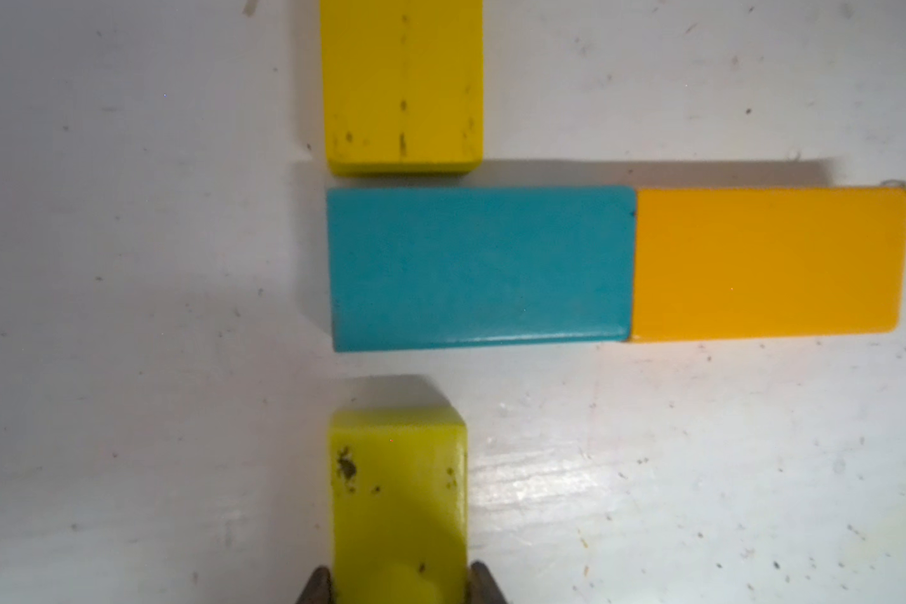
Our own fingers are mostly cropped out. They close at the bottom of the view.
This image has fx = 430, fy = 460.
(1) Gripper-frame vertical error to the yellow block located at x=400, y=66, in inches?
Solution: up 3.7 inches
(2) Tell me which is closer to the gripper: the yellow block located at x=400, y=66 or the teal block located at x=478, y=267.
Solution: the teal block
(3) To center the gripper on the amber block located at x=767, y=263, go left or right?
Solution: right
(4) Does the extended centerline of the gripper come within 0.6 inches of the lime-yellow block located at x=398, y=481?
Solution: no
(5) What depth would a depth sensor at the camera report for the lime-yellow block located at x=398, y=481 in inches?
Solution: 3.3 inches
